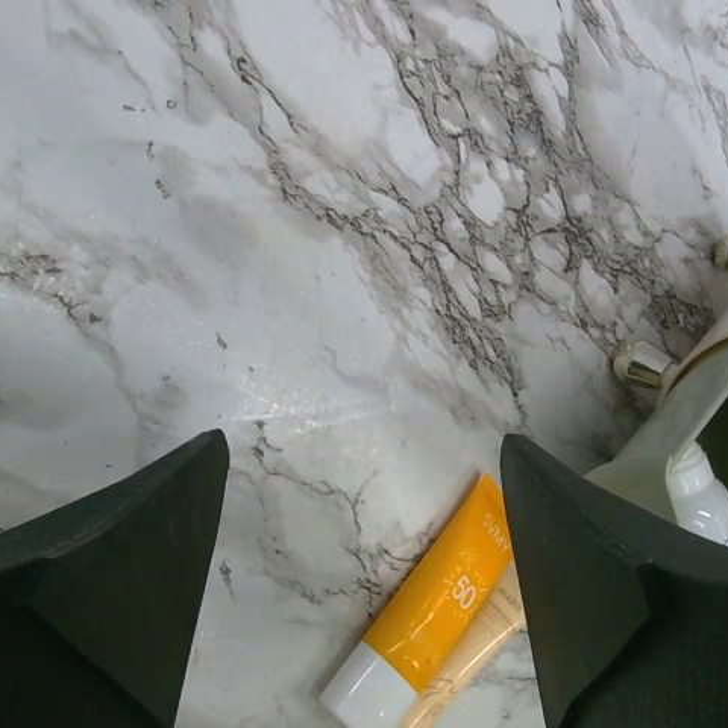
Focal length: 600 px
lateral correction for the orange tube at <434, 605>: Right: 25 mm
